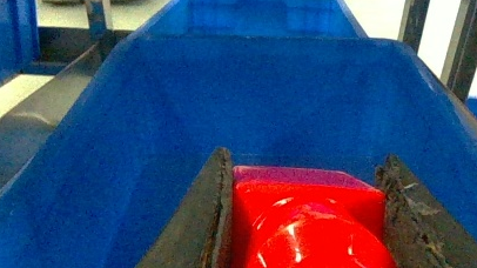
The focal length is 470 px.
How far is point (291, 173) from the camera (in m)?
0.095
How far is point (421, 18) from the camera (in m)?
0.960
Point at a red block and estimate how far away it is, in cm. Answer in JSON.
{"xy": [308, 261], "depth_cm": 7.0}
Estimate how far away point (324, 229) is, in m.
0.074
